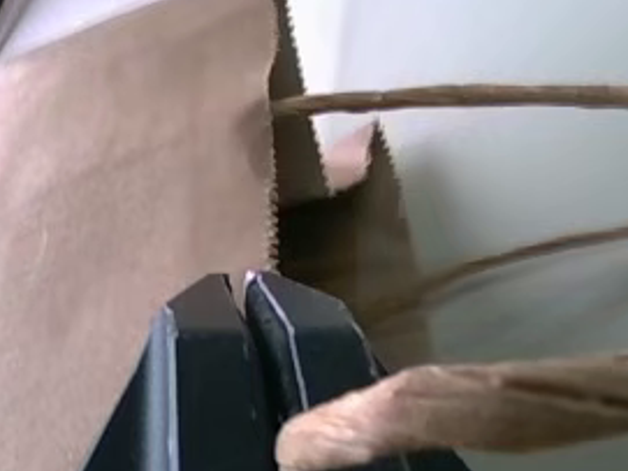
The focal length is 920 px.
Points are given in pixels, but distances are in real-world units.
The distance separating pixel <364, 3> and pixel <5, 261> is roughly 13.9 centimeters.
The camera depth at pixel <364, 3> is 25.4 centimeters.
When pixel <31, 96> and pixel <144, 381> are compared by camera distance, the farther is pixel <31, 96>.
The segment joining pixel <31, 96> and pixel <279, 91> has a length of 5.4 centimeters.
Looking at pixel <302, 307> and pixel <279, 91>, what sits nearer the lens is pixel <302, 307>.
